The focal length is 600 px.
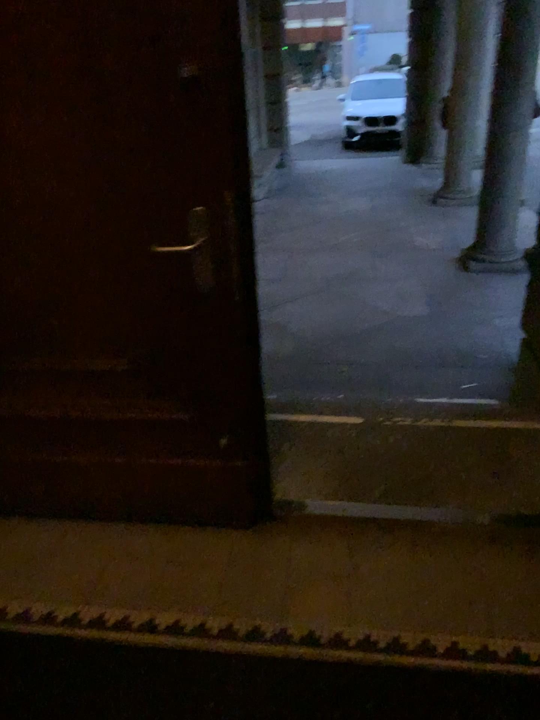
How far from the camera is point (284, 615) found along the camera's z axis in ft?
5.80

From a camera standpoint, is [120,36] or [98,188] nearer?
[120,36]

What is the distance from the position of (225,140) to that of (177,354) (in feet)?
2.13

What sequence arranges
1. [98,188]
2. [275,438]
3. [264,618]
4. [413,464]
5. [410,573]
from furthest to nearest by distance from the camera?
[275,438], [413,464], [410,573], [264,618], [98,188]

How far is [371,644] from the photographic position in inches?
65.7

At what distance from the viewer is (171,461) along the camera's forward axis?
6.56 ft

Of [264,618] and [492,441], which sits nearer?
[264,618]

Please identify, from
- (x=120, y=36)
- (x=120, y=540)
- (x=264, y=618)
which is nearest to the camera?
(x=120, y=36)

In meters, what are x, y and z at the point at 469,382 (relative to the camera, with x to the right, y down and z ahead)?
(1.48, 0.22, 4.39)

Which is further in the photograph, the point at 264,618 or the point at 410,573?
the point at 410,573

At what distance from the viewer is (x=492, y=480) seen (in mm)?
2197

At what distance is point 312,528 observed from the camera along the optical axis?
6.82 ft

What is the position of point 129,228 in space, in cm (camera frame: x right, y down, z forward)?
(-39, -35, 166)

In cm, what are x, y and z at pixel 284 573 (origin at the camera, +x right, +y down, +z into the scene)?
(5, 71, 192)

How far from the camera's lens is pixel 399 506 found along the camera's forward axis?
2.10 meters

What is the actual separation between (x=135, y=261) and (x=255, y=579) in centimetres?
106

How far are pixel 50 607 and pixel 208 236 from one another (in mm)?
1229

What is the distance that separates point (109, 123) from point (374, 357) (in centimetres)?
353

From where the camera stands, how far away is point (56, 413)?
1989mm

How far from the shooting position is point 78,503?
2143 mm

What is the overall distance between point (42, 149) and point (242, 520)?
1.34 meters

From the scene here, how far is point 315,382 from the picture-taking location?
4520mm

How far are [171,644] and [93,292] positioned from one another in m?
1.05
